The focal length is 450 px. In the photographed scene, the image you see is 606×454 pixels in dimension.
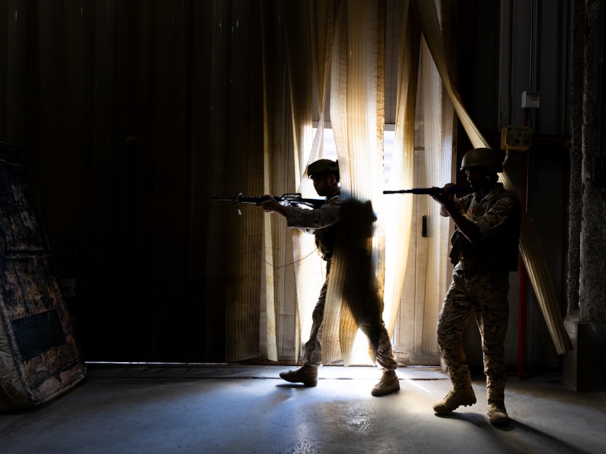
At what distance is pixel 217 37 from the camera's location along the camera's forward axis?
12.0 feet

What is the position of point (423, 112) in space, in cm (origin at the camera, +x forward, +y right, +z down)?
(378, 101, -96)

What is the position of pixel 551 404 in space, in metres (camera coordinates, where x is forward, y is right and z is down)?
(3.15, 1.73, 1.23)

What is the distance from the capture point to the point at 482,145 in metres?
3.34

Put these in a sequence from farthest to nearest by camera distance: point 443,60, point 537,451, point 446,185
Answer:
1. point 443,60
2. point 446,185
3. point 537,451

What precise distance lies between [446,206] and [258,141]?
1615 millimetres

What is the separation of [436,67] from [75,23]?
292 centimetres

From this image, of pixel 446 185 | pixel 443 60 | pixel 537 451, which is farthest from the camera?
pixel 443 60

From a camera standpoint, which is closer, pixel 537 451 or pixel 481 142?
pixel 537 451

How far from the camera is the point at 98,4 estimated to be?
361 centimetres

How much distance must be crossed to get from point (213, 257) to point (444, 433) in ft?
6.78

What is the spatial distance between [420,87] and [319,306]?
2.02 metres

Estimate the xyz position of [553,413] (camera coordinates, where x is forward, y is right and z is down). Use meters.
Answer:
(2.98, 1.65, 1.23)

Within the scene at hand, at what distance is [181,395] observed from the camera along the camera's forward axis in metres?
3.11

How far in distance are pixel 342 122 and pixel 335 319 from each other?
4.86 ft

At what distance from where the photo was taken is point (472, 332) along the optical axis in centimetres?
369

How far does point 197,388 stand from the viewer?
326 centimetres

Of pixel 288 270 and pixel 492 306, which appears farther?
pixel 288 270

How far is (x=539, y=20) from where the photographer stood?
377 centimetres

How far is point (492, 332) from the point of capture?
2796 millimetres

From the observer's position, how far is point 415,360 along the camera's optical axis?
150 inches

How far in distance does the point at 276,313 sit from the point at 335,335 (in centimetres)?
53

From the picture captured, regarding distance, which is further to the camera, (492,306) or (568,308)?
(568,308)
